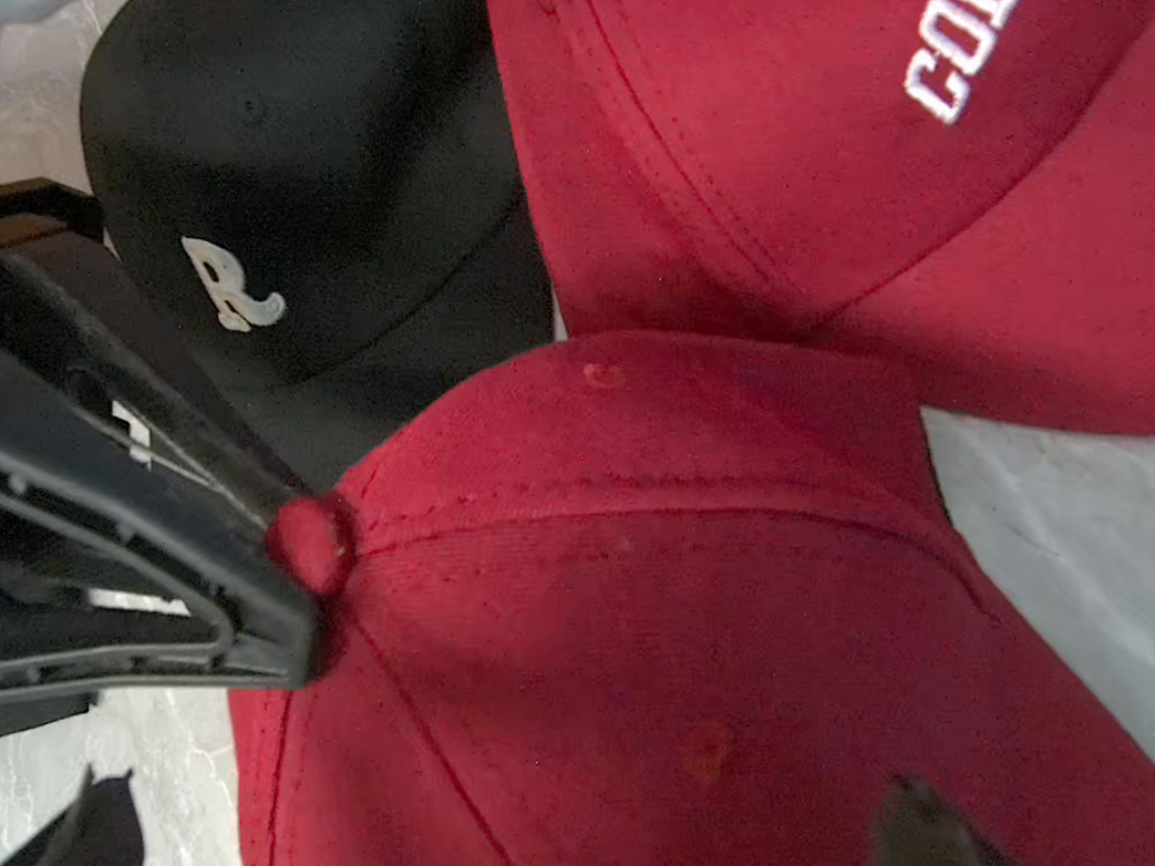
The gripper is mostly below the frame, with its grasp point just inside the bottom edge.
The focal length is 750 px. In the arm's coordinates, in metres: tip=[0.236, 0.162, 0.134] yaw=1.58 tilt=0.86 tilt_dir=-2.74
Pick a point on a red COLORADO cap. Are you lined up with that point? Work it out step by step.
Red COLORADO cap: at (1114, 125)
Going straight down, the gripper lands at: (535, 807)
Offset right in the image: about 0.109 m
Offset up in the image: about 0.125 m
Image right, in the arm's axes = (cos(yaw), sin(yaw)) = (cos(1.58), sin(1.58)) = (-0.009, 1.000)
Image up, in the arm's axes = (-sin(yaw), cos(yaw)) = (-1.000, -0.009)
Move = offset right * image right + offset up * image up = 0.109 * (-0.009, 1.000) + 0.125 * (-1.000, -0.009) = (-0.126, 0.108) m
Goal = tip + move = (0.236, 0.162) + (-0.126, 0.108) = (0.110, 0.270) m
Length of the move = sqrt((-0.126)^2 + 0.108^2) = 0.166 m
Lined up (within 0.02 m)? 0.166 >= 0.02, so no
